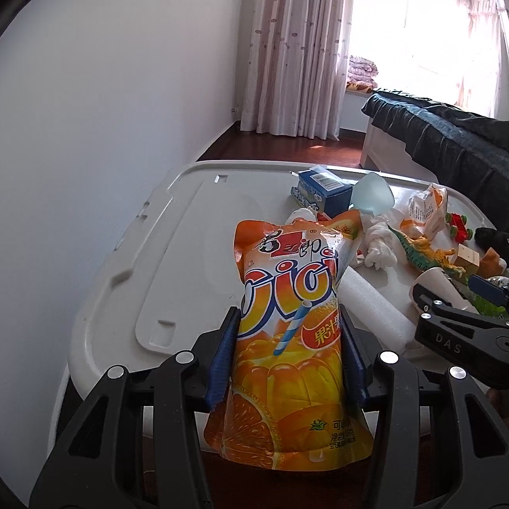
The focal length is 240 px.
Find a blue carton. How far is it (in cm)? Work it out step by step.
Position in the image: (320, 191)
Opposite edges: (298, 181), (350, 201)
Size in pixels = √((350 − 298)² + (201 − 181)²) = 56 px
Physical size ≈ 7.2 cm
Distance = focal length × physical size ÷ size in pixels = 240 × 7.2 ÷ 56 = 30.9 cm
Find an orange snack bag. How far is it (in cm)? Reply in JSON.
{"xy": [282, 416], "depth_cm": 6.9}
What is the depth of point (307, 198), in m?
0.314
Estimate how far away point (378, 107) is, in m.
1.009
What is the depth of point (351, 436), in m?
0.068
